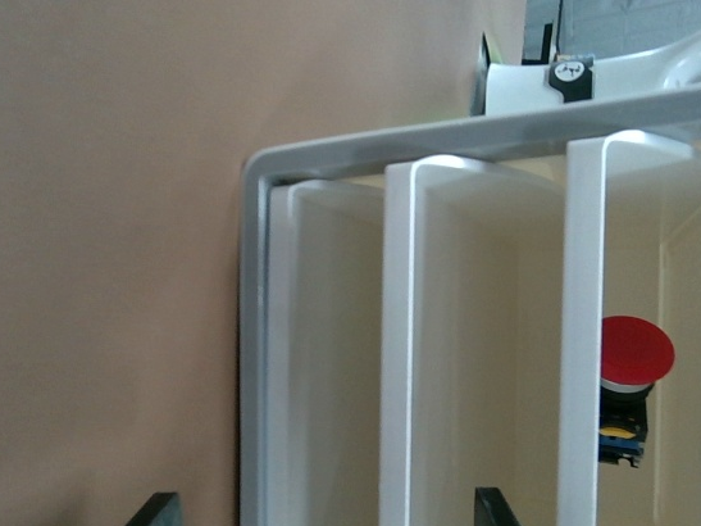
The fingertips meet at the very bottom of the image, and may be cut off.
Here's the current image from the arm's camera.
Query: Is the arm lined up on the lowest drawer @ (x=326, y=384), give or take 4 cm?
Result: yep
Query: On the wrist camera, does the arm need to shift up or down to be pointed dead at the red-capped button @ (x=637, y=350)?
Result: up
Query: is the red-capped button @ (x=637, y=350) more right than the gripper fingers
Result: yep
